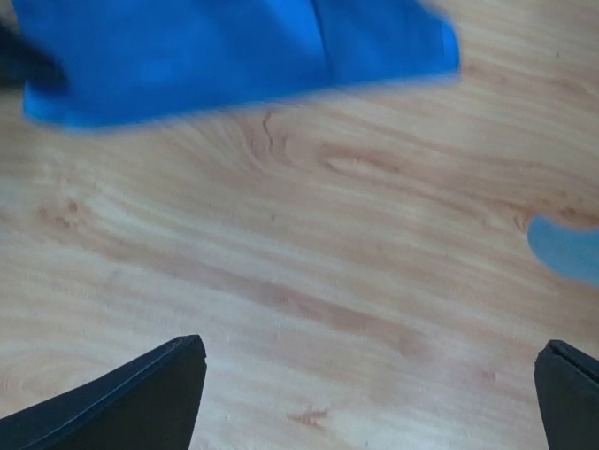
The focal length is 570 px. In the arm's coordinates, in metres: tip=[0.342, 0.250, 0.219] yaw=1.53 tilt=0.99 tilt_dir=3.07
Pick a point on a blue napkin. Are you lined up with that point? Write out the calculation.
Blue napkin: at (176, 41)
Where the gripper would land if lowered vertically: (356, 348)
Gap right in the picture ≈ -0.112 m
Gap up in the picture ≈ 0.192 m
Picture right, in the arm's axes = (cos(yaw), sin(yaw)) = (cos(1.53), sin(1.53)) = (0.041, 0.999)
Picture up, in the arm's axes = (-sin(yaw), cos(yaw)) = (-0.999, 0.041)
Move = gap right × picture right + gap up × picture up = -0.112 × (0.041, 0.999) + 0.192 × (-0.999, 0.041) = (-0.196, -0.104) m
Goal = tip + move = (0.342, 0.250) + (-0.196, -0.104) = (0.146, 0.146) m
Distance to move = √((-0.196)² + (-0.104)²) = 0.222 m
Lined up (within 0.02 m)? 0.222 ≥ 0.02, so no
